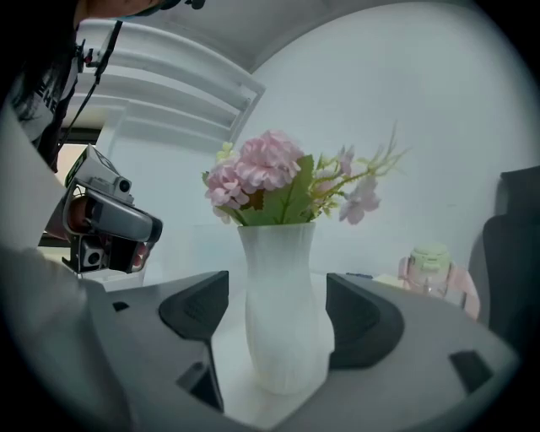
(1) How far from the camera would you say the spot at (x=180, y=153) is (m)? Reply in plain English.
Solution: The spot at (x=180, y=153) lies at roughly 0.798 meters from the camera.
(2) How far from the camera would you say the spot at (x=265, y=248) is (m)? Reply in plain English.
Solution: The spot at (x=265, y=248) lies at roughly 0.104 meters from the camera.
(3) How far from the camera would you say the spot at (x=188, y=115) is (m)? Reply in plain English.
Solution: The spot at (x=188, y=115) lies at roughly 0.825 meters from the camera.
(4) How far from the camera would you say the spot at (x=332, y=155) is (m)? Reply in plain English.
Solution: The spot at (x=332, y=155) lies at roughly 0.475 meters from the camera.
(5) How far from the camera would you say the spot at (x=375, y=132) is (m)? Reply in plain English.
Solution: The spot at (x=375, y=132) lies at roughly 0.351 meters from the camera.
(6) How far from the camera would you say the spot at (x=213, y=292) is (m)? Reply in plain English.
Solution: The spot at (x=213, y=292) lies at roughly 0.070 meters from the camera.
